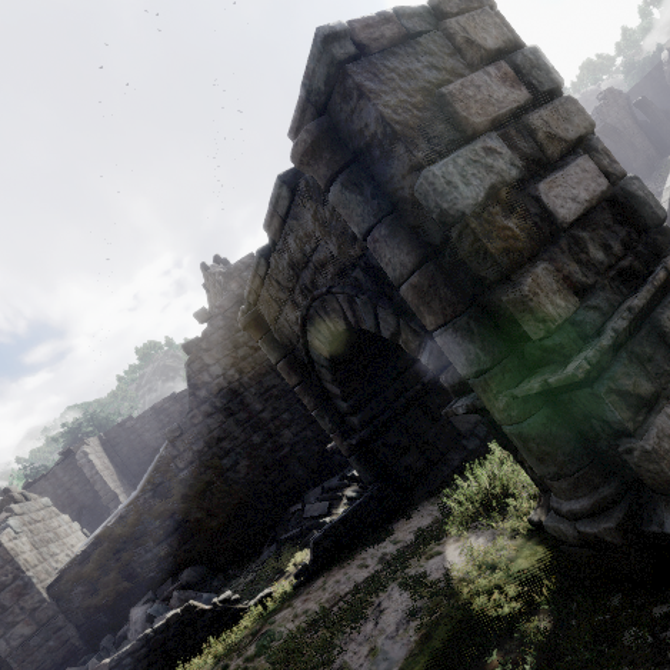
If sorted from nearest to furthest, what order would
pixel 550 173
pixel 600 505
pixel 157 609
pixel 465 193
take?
1. pixel 465 193
2. pixel 600 505
3. pixel 550 173
4. pixel 157 609

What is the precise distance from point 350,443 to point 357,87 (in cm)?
678

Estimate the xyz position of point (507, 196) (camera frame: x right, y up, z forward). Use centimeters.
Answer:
(171, 136, 439)

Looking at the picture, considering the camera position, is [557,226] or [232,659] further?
[232,659]

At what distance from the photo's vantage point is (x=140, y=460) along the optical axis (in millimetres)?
31353

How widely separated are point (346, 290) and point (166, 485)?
9.95 m

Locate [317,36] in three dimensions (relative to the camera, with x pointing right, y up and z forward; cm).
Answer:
(-13, 266, 417)

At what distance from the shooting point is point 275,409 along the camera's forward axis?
47.8ft

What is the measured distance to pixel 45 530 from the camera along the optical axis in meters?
15.6

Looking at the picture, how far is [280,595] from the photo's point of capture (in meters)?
8.26

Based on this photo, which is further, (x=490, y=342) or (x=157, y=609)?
(x=157, y=609)

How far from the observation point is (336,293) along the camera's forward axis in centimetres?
656

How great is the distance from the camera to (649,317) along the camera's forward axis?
4463 millimetres

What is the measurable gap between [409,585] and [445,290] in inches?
156

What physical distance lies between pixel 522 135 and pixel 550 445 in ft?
10.7

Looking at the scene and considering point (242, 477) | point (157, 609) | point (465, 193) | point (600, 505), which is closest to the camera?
point (465, 193)

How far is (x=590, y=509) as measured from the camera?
4367mm

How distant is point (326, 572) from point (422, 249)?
614 centimetres

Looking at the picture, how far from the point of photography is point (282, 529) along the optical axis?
12.2 metres

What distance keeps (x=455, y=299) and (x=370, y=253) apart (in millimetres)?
1388

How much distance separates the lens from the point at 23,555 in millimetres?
12442

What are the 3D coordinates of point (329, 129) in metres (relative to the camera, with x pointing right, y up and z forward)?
(-0.04, 2.09, 4.73)

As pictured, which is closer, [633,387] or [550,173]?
[633,387]
